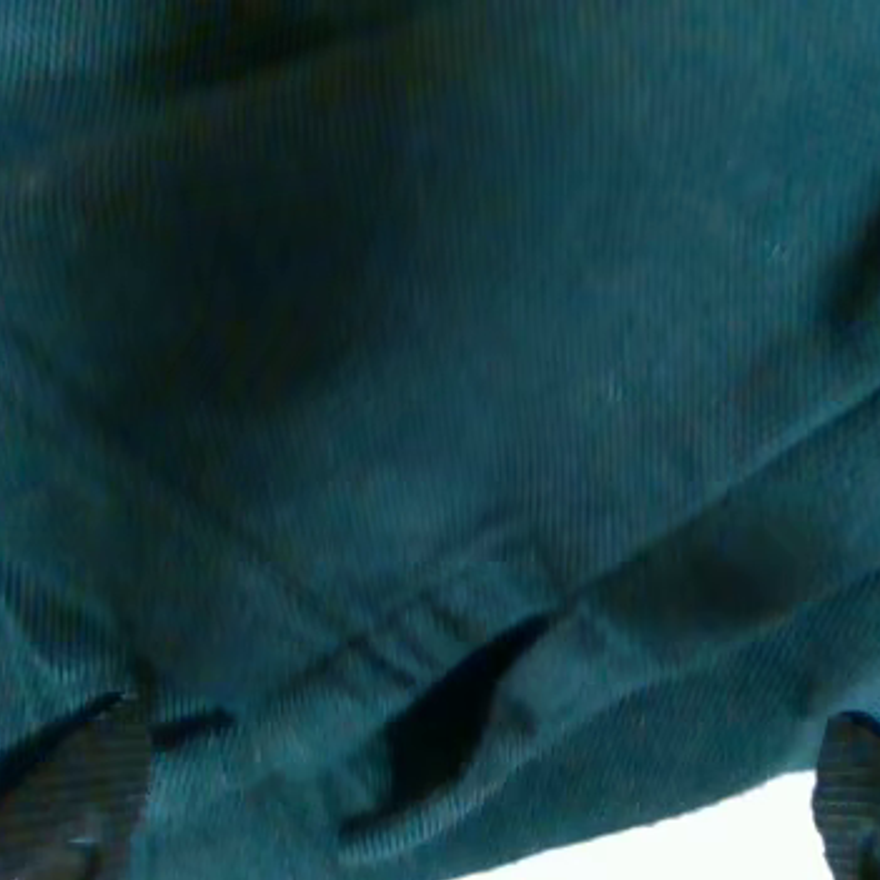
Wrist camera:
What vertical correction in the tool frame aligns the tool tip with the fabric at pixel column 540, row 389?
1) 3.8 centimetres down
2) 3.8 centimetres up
2
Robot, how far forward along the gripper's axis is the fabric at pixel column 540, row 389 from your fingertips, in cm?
1.6 centimetres
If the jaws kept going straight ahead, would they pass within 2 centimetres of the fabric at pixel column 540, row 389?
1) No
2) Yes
1
